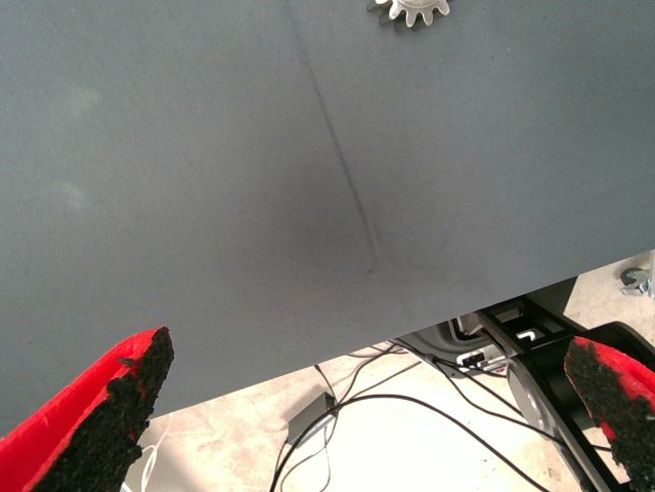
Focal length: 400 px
Prompt: How far away does the spot at pixel x=350, y=45 sit from the point where this was shot? Roughly is fine. Tell me briefly.
Response: It's about 9 in away.

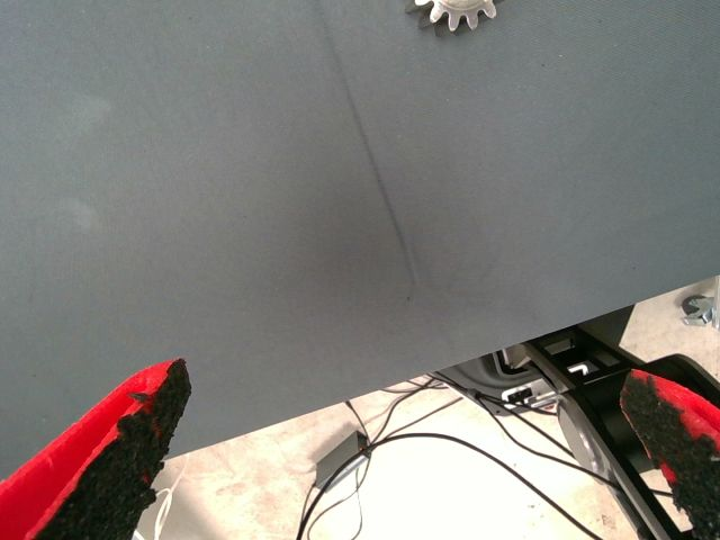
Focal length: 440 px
Prompt: How far away does the spot at pixel x=635, y=493 sit from the point where this was shot? Roughly is fine. Tell me briefly.
Response: It's about 19 in away.

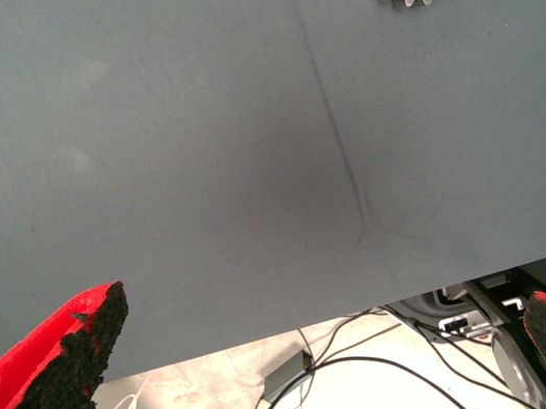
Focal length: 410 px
Prompt: How far away does the spot at pixel x=151, y=330 sit from the point where this was shot? Roughly is fine. Tell me briefly.
Response: It's about 14 in away.

